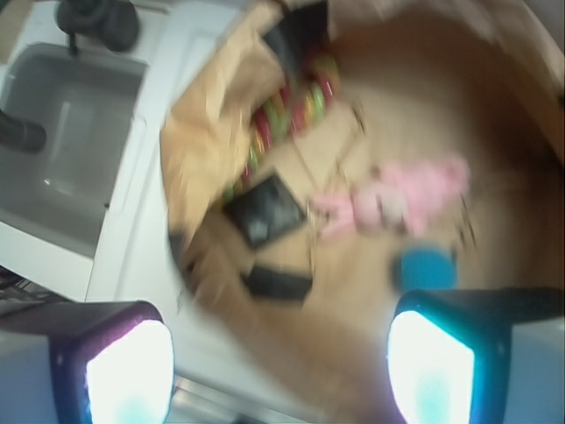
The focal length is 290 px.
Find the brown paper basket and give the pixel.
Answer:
(204, 141)

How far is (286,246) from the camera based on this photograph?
0.783 feet

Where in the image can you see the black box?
(263, 210)

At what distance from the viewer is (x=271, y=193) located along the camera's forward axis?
23.6 centimetres

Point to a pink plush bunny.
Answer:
(398,199)

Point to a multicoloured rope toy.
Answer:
[286, 115]

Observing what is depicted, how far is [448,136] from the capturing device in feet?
0.774

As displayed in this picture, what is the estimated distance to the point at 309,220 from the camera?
0.783ft

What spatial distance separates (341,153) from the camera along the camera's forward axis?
9.62 inches

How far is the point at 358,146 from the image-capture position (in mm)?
244

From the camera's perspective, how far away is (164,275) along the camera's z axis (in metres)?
0.266

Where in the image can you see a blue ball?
[426, 268]

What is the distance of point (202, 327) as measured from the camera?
0.256 meters

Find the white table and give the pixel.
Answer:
[145, 204]
